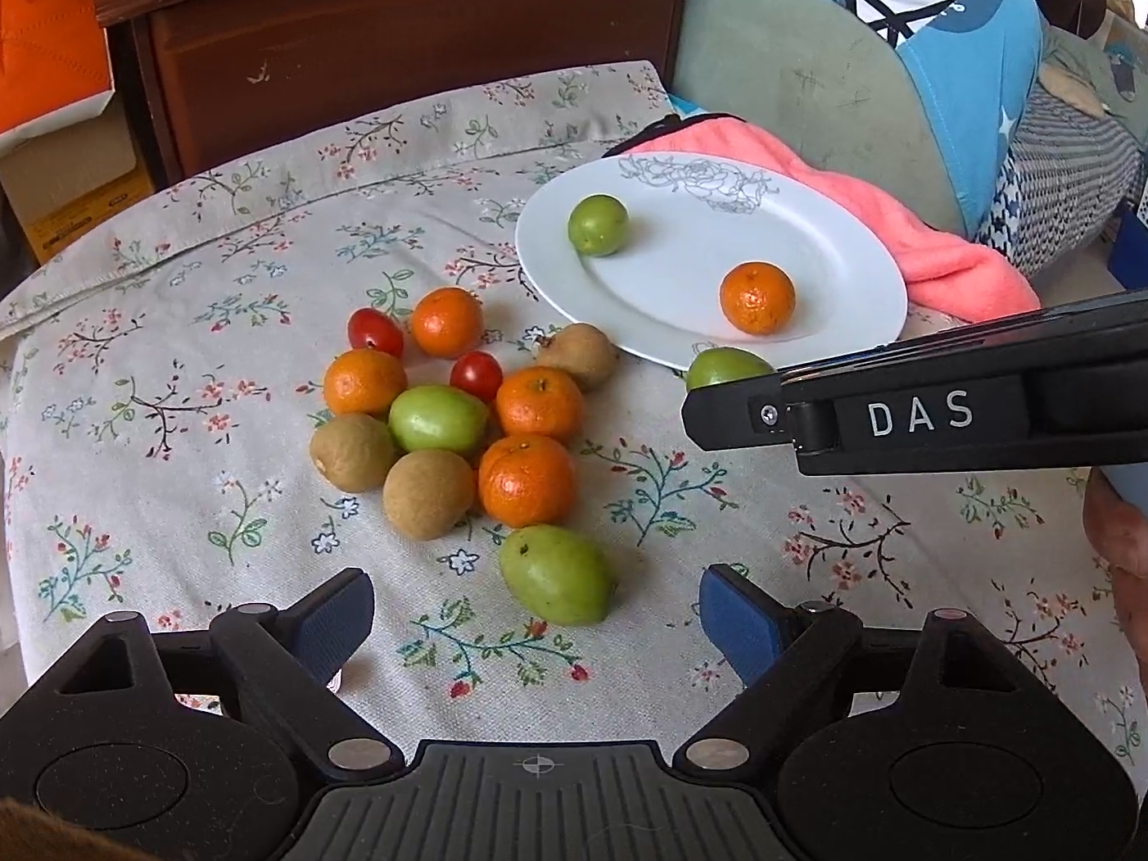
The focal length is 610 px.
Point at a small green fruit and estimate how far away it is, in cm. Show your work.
Position in the image: (564, 581)
Endpoints: (499, 552), (611, 597)
Span in the image = √((611 - 499)² + (597 - 552)²) = 121 px
Real span ≈ 3.5 cm
Distance = focal length × real span / span in the image = 610 × 3.5 / 121 = 17.6 cm
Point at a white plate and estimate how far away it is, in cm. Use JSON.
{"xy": [701, 215], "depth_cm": 32.6}
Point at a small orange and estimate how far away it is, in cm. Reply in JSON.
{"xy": [755, 292], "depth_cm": 24.0}
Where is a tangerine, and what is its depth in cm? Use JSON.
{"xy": [364, 378], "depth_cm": 20.9}
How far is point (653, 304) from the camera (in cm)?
27.1
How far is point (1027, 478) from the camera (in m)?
0.221
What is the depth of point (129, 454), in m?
0.211
